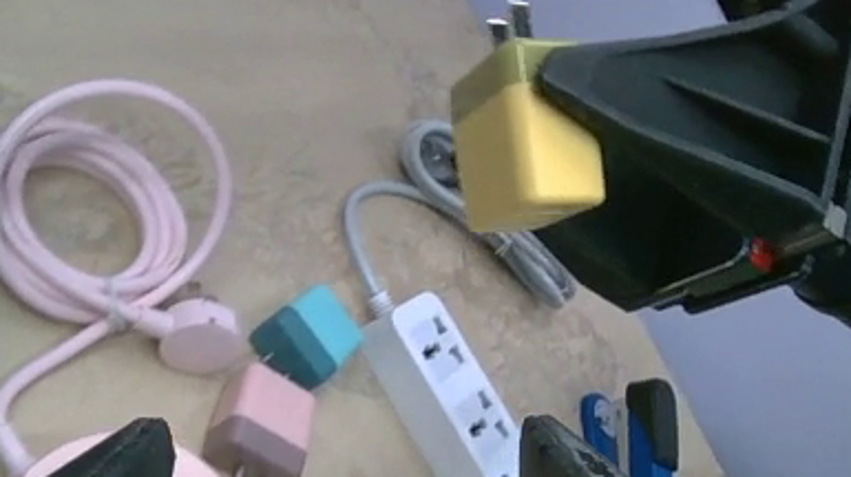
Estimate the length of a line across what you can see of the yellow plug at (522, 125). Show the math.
Physical size ≈ 4.8 cm
Opposite edges: (505, 42), (542, 224)
Size in pixels = sqrt((542 - 505)^2 + (224 - 42)^2) = 186 px
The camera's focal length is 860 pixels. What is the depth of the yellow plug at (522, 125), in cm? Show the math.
Depth = focal length * physical size / size in pixels = 860 * 4.8 / 186 = 22.2 cm
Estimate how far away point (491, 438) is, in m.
0.48
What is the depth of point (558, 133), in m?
0.22
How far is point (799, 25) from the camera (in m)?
0.24
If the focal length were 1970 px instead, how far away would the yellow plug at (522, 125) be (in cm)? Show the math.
Depth = focal length * physical size / size in pixels = 1970 * 4.8 / 186 = 50.8 cm
